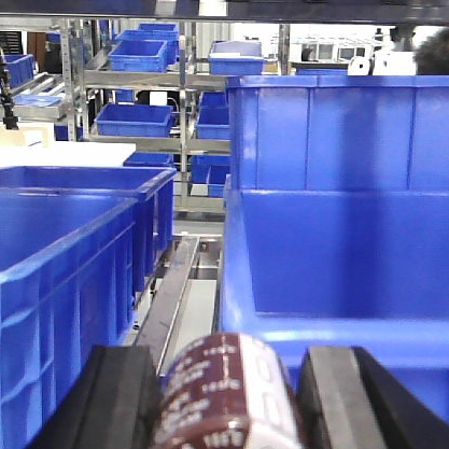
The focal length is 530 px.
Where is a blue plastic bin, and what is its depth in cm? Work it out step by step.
Location: (370, 131)
Edges: (363, 76), (363, 190)
Size in pixels = 190 - 76 = 114 px
Real size: about 13.9 cm
Distance from the camera = focal length * real size / size in pixels = 530 * 13.9 / 114 = 64.6 cm
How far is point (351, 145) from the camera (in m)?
0.668
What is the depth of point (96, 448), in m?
0.085
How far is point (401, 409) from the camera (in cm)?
9.2
